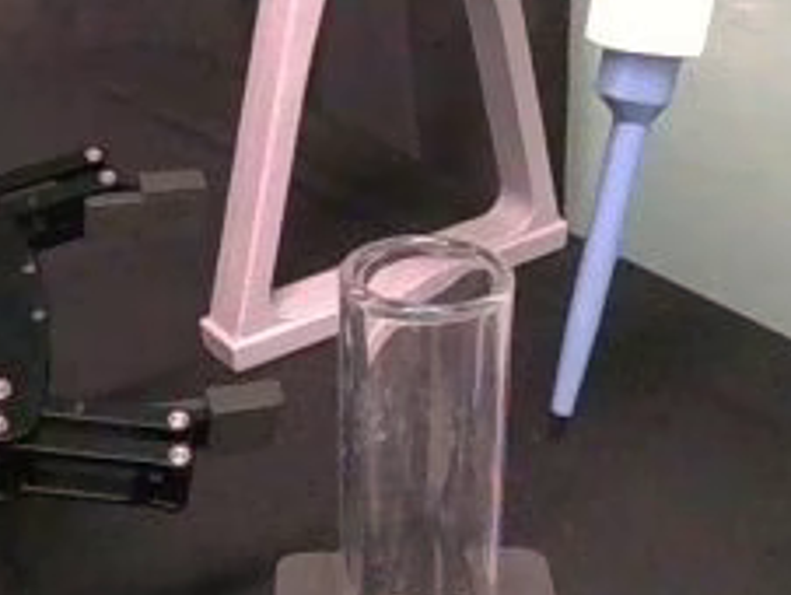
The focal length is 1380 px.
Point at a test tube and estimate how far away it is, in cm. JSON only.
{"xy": [421, 302], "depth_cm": 13.2}
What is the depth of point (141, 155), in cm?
66.9
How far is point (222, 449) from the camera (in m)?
0.340
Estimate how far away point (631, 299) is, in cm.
53.4
